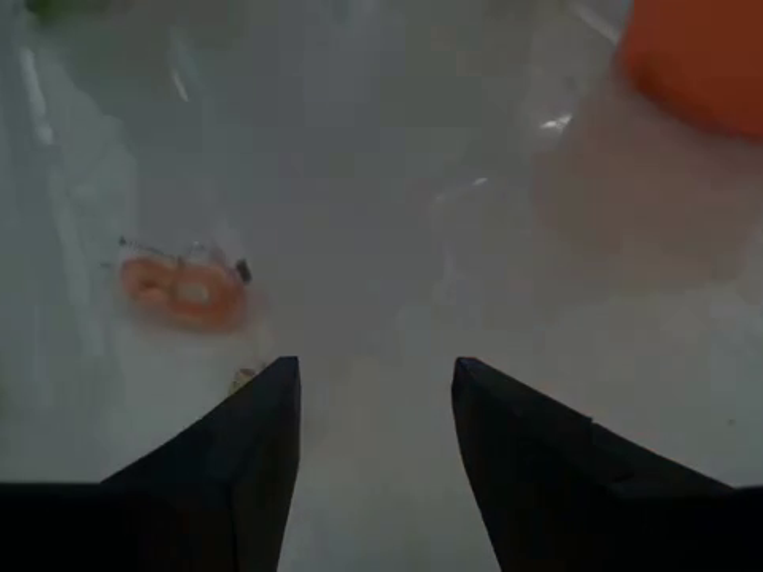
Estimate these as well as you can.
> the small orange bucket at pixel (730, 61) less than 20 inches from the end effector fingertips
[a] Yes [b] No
[a] Yes
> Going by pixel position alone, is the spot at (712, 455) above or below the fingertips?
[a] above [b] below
[b] below
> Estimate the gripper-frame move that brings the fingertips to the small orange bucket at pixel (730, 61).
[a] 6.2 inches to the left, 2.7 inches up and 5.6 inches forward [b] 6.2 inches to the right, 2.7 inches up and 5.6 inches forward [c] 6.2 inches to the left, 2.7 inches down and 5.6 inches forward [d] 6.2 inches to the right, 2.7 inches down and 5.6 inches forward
[b] 6.2 inches to the right, 2.7 inches up and 5.6 inches forward
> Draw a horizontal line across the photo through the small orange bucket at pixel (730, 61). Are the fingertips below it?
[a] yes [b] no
[a] yes
